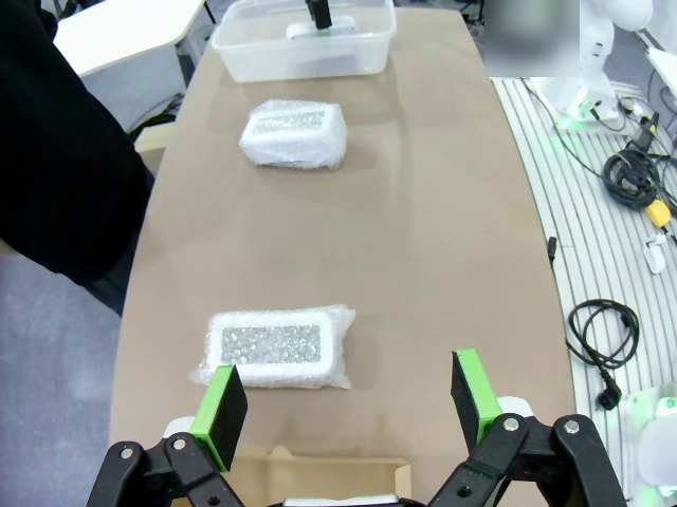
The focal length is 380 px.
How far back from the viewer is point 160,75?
6.965 feet

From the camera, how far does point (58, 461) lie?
3.981 feet

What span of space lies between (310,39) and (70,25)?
1.215 m

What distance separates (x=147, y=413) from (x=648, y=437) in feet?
2.513

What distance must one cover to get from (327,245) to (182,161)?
304 millimetres

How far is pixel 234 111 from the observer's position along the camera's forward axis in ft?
2.104

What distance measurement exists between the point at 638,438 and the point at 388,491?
46.0 centimetres

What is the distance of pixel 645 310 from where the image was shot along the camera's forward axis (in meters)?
0.563

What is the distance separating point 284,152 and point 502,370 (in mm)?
416

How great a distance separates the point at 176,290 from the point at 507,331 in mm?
440

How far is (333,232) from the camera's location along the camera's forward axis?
51.9 centimetres

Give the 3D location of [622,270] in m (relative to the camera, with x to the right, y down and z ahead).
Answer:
(0.538, 0.022, 0.601)

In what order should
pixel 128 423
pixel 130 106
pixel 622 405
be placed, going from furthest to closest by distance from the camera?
1. pixel 130 106
2. pixel 622 405
3. pixel 128 423

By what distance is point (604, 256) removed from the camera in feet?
2.026

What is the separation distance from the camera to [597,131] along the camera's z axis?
74.6cm

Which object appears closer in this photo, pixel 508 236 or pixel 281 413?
pixel 281 413

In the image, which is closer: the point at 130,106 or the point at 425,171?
the point at 425,171

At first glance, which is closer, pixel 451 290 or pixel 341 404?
pixel 341 404

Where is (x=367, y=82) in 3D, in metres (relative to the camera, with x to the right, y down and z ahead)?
(0.046, -0.322, 0.649)

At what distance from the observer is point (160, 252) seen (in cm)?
52.4

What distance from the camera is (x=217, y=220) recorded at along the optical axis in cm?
54.2

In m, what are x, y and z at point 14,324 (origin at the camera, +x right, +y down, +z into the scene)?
(-1.774, 0.352, 1.510)

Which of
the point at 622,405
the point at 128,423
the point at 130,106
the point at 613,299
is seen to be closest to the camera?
the point at 128,423
